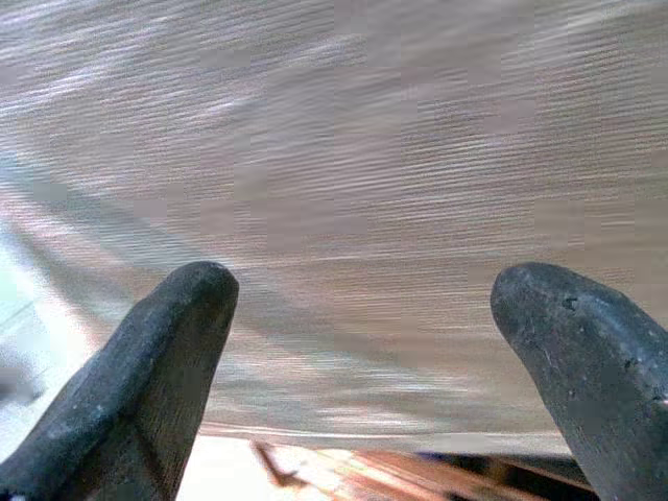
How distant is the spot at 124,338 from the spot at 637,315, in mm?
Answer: About 81 mm
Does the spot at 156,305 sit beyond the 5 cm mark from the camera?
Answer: Yes
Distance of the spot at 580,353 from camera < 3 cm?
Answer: No
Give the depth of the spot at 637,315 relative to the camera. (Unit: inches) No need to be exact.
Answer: About 3 in
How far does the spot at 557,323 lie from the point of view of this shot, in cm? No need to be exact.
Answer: About 8 cm
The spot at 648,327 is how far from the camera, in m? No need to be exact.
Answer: About 0.06 m
